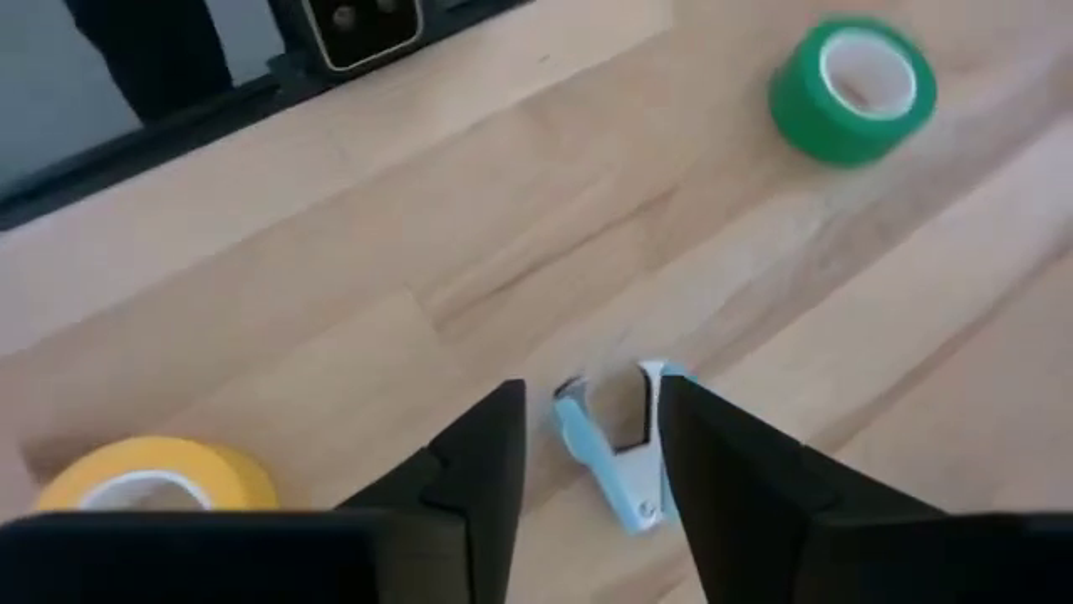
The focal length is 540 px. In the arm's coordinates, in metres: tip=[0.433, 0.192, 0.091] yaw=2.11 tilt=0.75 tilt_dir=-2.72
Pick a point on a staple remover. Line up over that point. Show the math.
Staple remover: pixel (622, 457)
Spot straight below the gripper: (540, 450)
Gap right in the picture ≈ 0.026 m
Gap up in the picture ≈ -0.004 m
Picture right, in the arm's axes = (cos(yaw), sin(yaw)) = (cos(2.11), sin(2.11)) = (-0.513, 0.858)
Picture up, in the arm's axes = (-sin(yaw), cos(yaw)) = (-0.858, -0.513)
Move = gap right · picture right + gap up · picture up = 0.026 · (-0.513, 0.858) + (-0.004) · (-0.858, -0.513) = (-0.010, 0.024) m
Goal = tip + move = (0.433, 0.192) + (-0.010, 0.024) = (0.423, 0.216) m
Distance to move = √((-0.010)² + 0.024²) = 0.026 m
Lined up before moving (within 0.02 m)? 0.026 ≥ 0.02, so no
